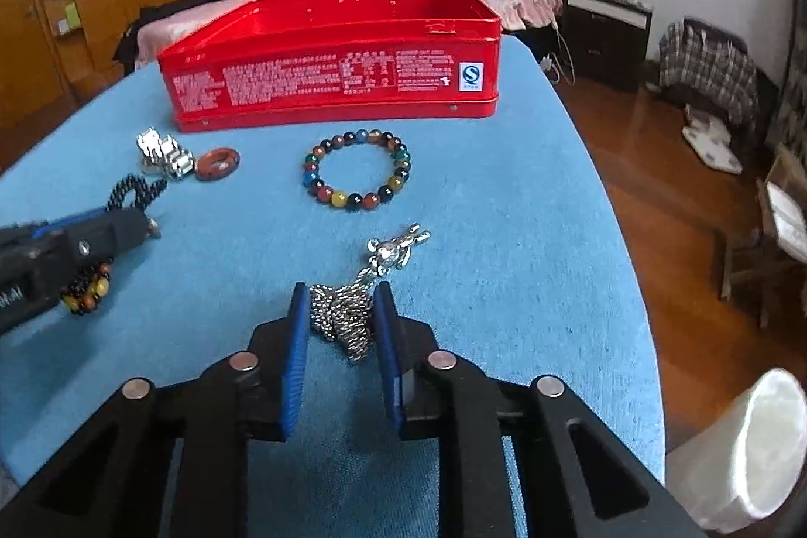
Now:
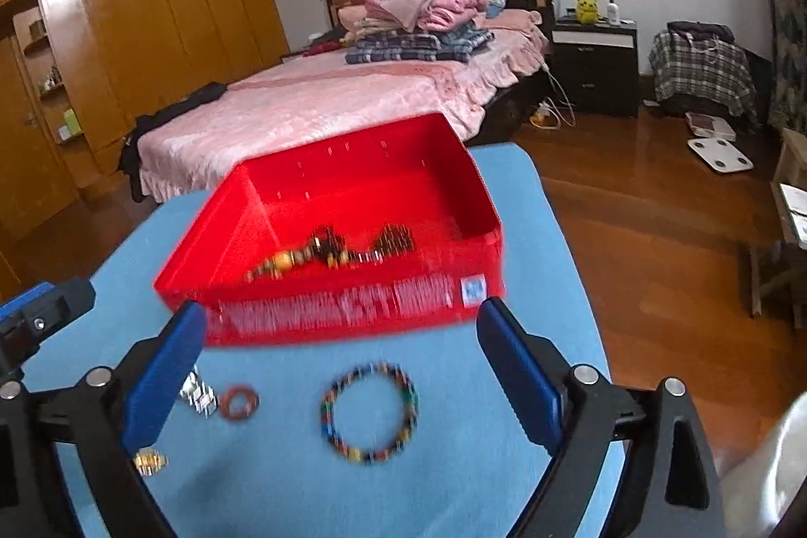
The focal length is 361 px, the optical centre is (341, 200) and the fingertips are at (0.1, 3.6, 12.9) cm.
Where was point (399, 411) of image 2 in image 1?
[390, 167]
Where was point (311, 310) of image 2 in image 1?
[310, 76]
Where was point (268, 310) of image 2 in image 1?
[267, 74]
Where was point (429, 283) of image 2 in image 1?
[430, 60]
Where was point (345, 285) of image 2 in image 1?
[349, 47]
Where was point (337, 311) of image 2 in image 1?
[336, 78]
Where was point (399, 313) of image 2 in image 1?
[398, 86]
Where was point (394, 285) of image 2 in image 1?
[396, 55]
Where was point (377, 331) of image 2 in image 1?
[374, 115]
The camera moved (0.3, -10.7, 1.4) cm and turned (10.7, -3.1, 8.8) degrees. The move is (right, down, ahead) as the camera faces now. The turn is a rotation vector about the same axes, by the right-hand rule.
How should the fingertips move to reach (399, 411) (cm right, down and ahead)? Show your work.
In image 1: (390, 167)
Lens distortion: too large to triangulate
Depth ≈ 18.0 cm
Right of the camera ≈ 3.3 cm
Down from the camera ≈ 12.1 cm
Offset = (right, down, depth) − fingertips = (3.3, 12.1, 18.0) − (0.1, 3.6, 12.9) = (3.2, 8.5, 5.1) cm
Would the fingertips close on that exact spot? no
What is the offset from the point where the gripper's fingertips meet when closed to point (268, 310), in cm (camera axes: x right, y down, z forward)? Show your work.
In image 1: (267, 74)
Lens distortion: too large to triangulate
Depth ≈ 22.4 cm
Right of the camera ≈ -4.8 cm
Down from the camera ≈ 7.1 cm
Offset = (right, down, depth) − fingertips = (-4.8, 7.1, 22.4) − (0.1, 3.6, 12.9) = (-4.9, 3.5, 9.5) cm
Would the fingertips close on that exact spot? no
